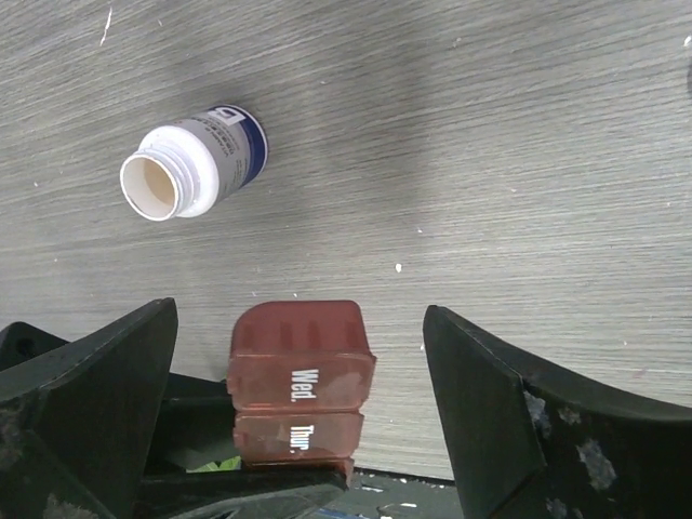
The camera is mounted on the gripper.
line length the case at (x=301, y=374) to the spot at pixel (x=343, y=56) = 188 mm
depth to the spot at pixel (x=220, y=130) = 248 mm
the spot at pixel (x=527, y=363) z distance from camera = 98 mm
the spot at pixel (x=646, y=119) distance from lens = 227 mm
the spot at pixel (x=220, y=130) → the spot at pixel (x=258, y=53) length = 54 mm
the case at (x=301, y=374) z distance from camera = 128 mm
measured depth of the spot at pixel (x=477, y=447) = 107 mm
